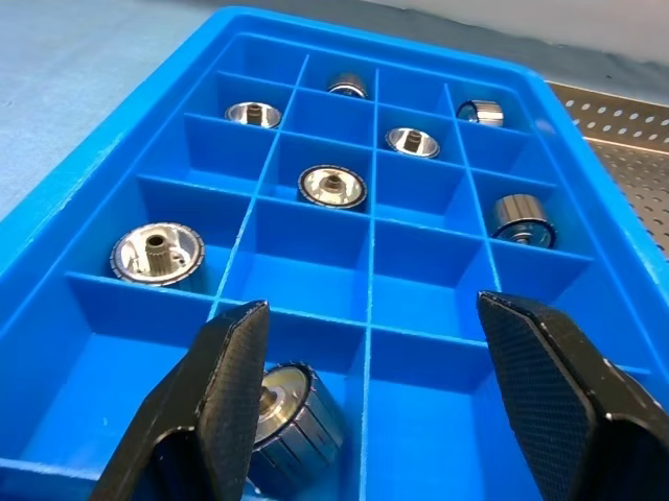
Question: nearer the camera? the point at 151,192 or the roller @ 291,419
Answer: roller @ 291,419

Question: Which one is more in the foreground, the point at 429,163 or the point at 122,360?
Answer: point at 122,360

Question: Which has more distance from the camera: the point at 229,265 or the point at 33,132?
Answer: point at 33,132

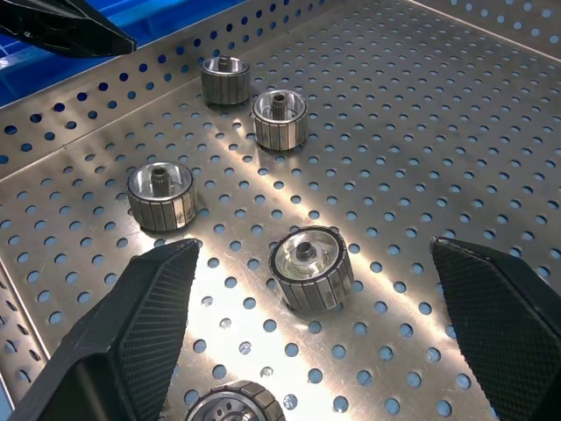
Question: nearer the camera? the roller @ 309,267 or the point at 224,161
Answer: roller @ 309,267

Question: Which one is more in the foreground, the point at 535,384 or the point at 464,324?
Answer: point at 535,384

Question: Which has more distance from the camera: the point at 102,288 or the point at 211,42?
Answer: point at 211,42

